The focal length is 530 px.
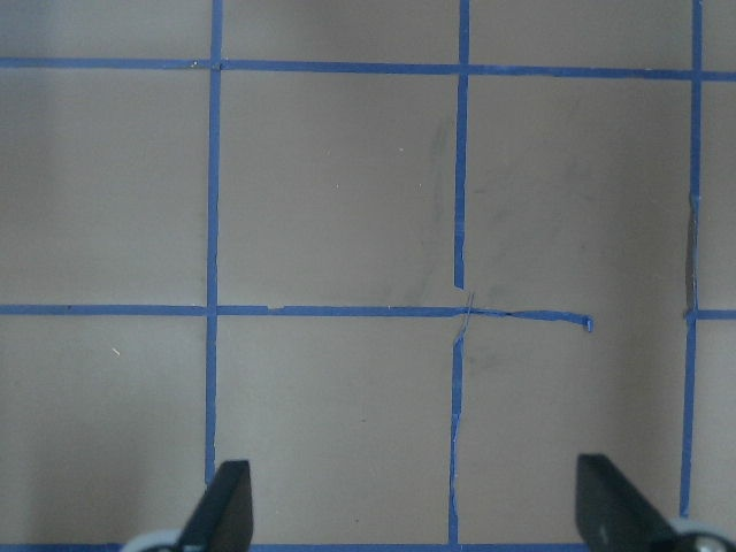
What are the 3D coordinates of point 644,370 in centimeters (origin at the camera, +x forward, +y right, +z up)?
(53.8, 27.8, -9.4)

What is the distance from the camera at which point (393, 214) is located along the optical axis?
0.527 meters

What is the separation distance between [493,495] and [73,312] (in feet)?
1.493

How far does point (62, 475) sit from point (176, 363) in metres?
0.158

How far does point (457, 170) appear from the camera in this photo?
527 mm

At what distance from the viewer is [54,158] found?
0.516 m

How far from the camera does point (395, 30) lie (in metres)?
0.521

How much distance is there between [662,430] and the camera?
541 mm

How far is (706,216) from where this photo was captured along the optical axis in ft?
1.757

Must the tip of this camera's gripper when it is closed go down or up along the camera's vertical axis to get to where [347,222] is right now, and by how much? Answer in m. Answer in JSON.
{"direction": "up", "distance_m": 0.112}

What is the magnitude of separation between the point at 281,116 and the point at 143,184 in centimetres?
15.0

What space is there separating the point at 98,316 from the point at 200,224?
0.135m

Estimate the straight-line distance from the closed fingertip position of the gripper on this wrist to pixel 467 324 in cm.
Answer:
38.2

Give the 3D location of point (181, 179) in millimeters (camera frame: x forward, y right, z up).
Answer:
(520, -184, 96)

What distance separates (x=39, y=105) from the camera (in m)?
0.514

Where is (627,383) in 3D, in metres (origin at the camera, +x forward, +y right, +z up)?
(0.538, 0.260, -0.107)

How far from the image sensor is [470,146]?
0.527 meters

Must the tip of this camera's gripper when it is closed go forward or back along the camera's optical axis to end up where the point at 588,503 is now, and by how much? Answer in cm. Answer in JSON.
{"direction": "back", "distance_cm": 2.2}

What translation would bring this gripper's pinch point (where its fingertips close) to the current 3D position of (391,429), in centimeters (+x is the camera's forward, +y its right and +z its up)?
(37.3, 1.0, -9.4)

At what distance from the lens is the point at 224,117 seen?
520 millimetres

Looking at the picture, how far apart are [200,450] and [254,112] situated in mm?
337

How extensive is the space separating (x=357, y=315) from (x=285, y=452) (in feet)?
0.504
